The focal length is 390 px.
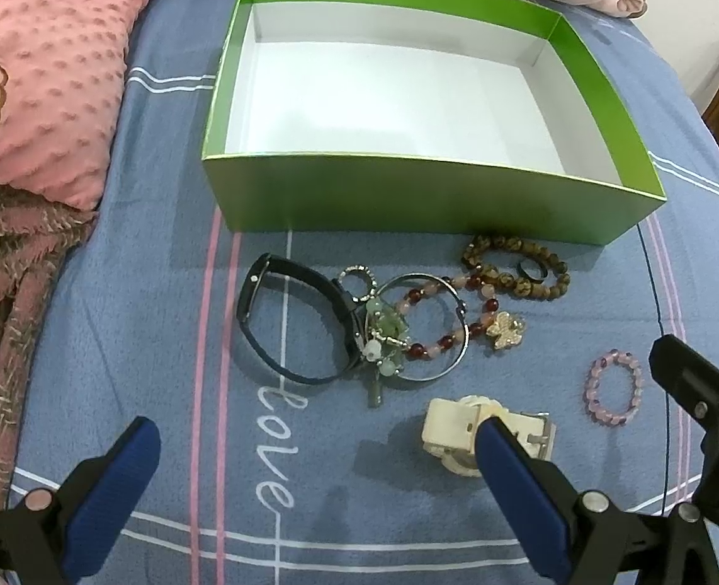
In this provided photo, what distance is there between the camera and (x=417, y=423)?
0.651 ft

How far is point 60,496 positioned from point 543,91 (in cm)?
41.1

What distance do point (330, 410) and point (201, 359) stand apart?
75 mm

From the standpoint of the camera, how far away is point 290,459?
0.603 feet

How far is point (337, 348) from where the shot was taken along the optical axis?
206 millimetres

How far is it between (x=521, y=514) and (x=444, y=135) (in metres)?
0.251

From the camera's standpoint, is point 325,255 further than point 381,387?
Yes

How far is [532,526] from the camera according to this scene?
0.234 ft

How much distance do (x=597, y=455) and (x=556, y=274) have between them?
0.124 m

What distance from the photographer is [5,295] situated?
0.159 meters

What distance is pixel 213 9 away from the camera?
11.64 inches

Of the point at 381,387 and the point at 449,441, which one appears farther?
the point at 381,387

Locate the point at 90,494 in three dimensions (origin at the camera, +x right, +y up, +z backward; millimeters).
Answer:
(-56, -43, -59)

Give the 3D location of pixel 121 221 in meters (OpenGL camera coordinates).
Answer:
(-0.150, 0.047, -0.211)

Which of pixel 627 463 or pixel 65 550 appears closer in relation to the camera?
pixel 65 550

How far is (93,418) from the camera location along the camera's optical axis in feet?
0.565

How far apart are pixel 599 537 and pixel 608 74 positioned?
1.670ft

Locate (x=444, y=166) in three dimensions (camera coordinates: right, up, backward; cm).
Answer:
(4.0, 5.8, -17.0)

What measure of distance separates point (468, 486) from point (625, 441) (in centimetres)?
12.8

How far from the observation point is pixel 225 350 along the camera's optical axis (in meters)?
0.197

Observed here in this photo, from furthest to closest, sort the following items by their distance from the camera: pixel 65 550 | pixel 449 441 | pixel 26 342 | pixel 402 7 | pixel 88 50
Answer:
pixel 402 7, pixel 88 50, pixel 26 342, pixel 449 441, pixel 65 550

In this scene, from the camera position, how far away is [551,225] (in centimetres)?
22.7

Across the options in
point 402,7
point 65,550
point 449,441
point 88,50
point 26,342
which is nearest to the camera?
point 65,550
